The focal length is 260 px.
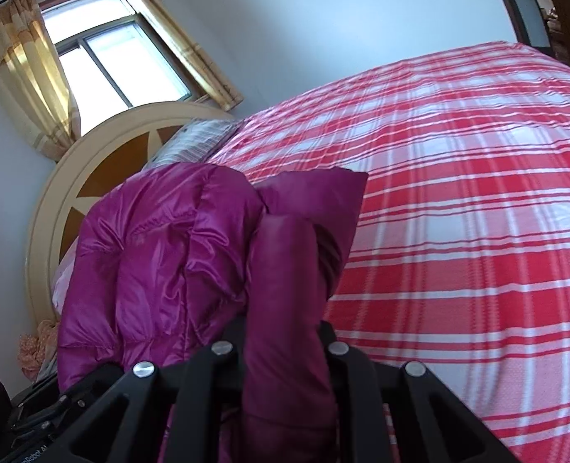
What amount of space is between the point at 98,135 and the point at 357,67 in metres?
1.67

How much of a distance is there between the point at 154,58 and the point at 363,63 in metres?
1.45

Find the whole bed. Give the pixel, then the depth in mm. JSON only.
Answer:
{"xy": [490, 243], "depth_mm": 167}

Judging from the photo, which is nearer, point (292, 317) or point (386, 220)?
point (292, 317)

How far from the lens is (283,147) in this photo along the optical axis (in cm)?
57.4

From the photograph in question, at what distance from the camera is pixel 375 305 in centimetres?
19.8

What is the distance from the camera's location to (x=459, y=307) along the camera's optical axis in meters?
0.15

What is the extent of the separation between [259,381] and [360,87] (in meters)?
0.84

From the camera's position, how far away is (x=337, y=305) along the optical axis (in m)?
0.22

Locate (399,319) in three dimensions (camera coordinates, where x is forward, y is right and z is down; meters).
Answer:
(0.177, 0.091, 0.069)

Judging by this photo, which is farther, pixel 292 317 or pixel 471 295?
pixel 471 295

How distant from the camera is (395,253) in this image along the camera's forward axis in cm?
22.4

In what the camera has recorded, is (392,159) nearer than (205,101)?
Yes

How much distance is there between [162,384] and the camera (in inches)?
2.41

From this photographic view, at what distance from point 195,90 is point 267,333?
1805mm

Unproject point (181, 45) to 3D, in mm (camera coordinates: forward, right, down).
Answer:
(1209, -653, -1206)

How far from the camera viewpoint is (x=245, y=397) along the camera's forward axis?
6.2cm

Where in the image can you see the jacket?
(167,268)

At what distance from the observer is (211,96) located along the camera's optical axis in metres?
1.45
